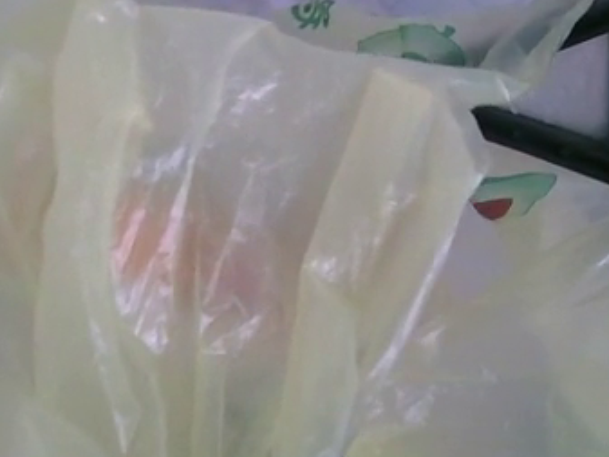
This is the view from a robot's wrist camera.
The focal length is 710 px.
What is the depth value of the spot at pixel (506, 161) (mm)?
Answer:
about 244 mm
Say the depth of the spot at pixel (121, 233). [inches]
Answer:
about 9.1 in
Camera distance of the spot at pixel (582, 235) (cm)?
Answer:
about 26.3 cm
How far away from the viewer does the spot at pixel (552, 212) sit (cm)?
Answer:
about 25.8 cm
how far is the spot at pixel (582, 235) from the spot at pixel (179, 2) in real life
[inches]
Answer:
about 11.7 in
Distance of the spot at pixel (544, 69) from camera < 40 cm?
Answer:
yes
